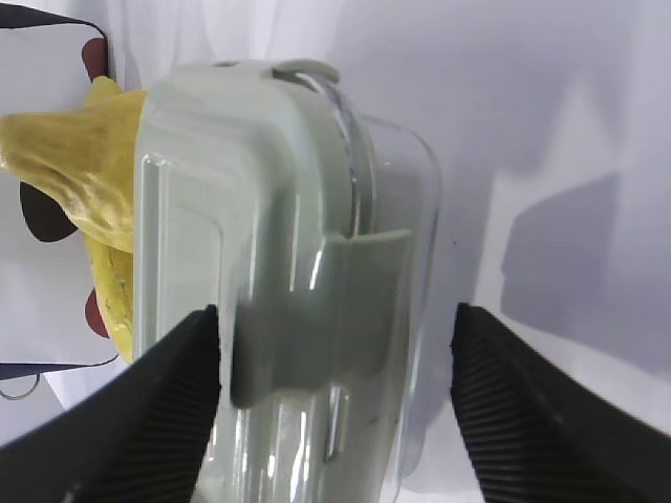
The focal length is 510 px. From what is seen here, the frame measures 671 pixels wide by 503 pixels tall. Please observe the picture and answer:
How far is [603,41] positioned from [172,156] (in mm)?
107

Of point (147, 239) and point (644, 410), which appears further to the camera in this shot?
point (147, 239)

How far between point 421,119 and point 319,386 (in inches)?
3.21

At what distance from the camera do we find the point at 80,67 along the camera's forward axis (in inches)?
13.11

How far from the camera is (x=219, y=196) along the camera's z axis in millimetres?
120

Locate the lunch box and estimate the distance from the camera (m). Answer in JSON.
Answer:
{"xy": [283, 211], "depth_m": 0.104}

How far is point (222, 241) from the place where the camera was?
0.123m

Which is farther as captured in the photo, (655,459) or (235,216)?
(235,216)

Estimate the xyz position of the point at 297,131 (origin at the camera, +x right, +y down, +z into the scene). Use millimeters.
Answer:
(-8, -20, 102)

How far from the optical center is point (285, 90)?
0.350 feet

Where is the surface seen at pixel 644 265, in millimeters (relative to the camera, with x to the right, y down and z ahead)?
(64, 7, 108)

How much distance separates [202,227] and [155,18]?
20.4 centimetres

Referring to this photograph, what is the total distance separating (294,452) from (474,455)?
38 millimetres

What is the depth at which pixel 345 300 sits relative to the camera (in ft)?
0.341

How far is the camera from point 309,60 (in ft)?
0.604

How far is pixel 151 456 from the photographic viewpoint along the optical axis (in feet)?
0.263

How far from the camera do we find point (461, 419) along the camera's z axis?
112mm
